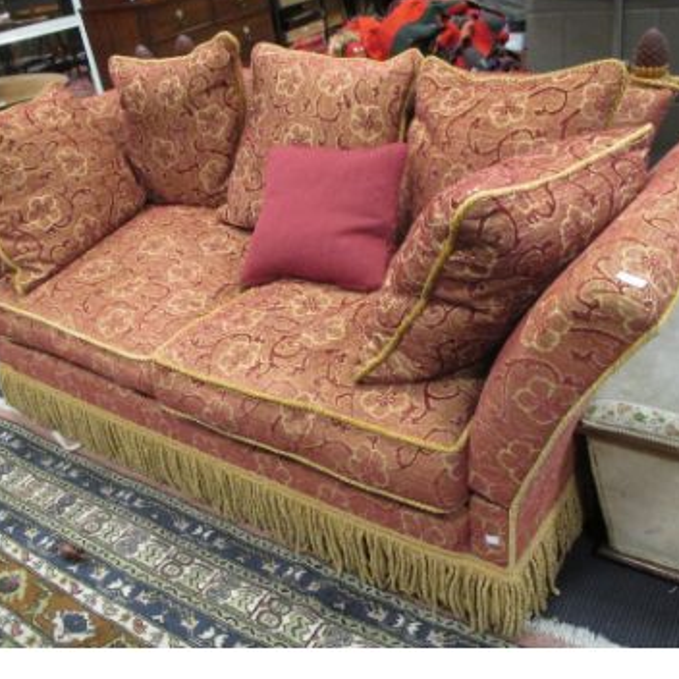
the depth at the seat cushion at pixel x=317, y=396 in metres? approx. 2.46 meters
Which is nearest the camera out of the plain red throw pillow and the sofa back cushion at pixel x=496, y=253? the sofa back cushion
Give me the depth of the spot at x=568, y=222. Report lengths in metres. approx. 2.12 meters
What's the range from the camera to the spot at x=53, y=392 in metres? approx. 3.14 meters
Quick one: depth of the spot at x=20, y=244 in metres? approx. 3.12 meters
What's the camera depth reading for the spot at x=145, y=211 in metres? approx. 3.48 meters
